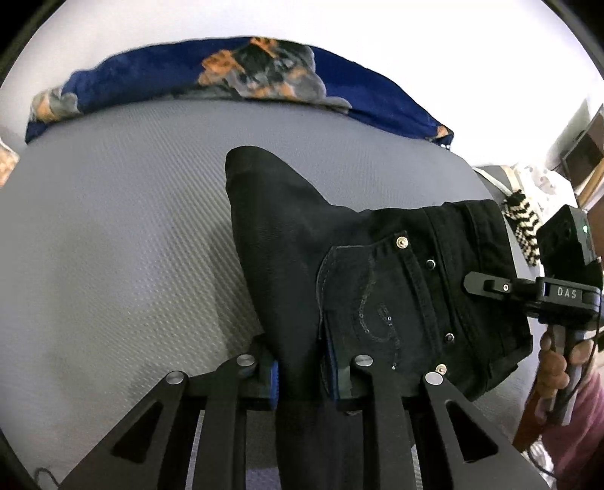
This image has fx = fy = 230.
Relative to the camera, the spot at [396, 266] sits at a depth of 0.154 m.
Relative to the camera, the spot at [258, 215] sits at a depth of 0.125 m.
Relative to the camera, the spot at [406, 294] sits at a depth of 0.145 m.
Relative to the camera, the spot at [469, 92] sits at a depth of 0.415 m.
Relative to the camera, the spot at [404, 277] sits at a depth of 0.150 m.
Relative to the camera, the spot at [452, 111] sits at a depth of 0.483 m.
